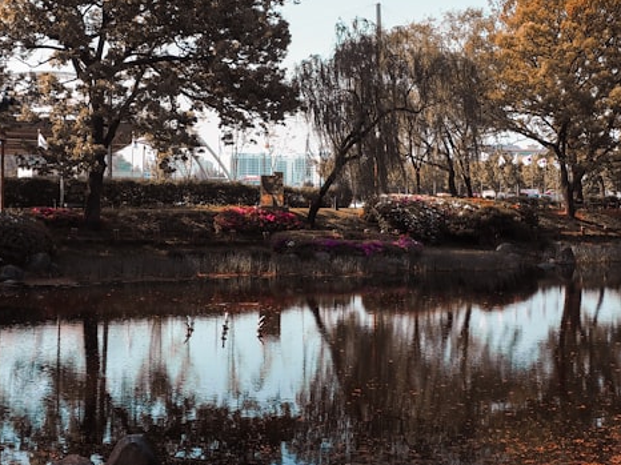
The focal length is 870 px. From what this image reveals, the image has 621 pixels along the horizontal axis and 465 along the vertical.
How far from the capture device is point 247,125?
2853 centimetres

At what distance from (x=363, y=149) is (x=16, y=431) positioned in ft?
72.0

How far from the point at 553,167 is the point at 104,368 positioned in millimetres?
44104

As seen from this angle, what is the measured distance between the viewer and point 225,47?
2629 cm

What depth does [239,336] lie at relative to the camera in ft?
51.1

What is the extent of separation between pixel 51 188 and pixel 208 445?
24.1m

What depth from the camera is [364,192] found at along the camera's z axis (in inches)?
1198

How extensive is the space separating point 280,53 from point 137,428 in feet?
66.5

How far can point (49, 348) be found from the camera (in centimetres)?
1375

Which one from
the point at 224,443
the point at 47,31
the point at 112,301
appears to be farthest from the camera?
the point at 47,31

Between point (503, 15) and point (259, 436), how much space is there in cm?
3548

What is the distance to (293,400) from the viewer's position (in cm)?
1104

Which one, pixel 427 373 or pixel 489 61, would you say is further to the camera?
pixel 489 61

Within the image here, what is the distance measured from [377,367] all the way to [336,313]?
536 cm

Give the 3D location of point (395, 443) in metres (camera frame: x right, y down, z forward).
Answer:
(0.86, 2.14, 9.19)

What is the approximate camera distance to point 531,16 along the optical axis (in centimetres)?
3826

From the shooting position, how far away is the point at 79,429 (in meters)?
9.41

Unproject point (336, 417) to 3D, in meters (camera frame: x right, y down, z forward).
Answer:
(0.29, 2.10, 10.24)

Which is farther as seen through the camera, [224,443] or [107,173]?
[107,173]

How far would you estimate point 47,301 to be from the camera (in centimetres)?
1845

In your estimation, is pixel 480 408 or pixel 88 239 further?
pixel 88 239

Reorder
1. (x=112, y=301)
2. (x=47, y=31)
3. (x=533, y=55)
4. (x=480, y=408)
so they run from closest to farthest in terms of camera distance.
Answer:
(x=480, y=408), (x=112, y=301), (x=47, y=31), (x=533, y=55)

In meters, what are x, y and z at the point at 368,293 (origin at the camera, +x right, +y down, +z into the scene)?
(1.42, 1.49, 21.84)
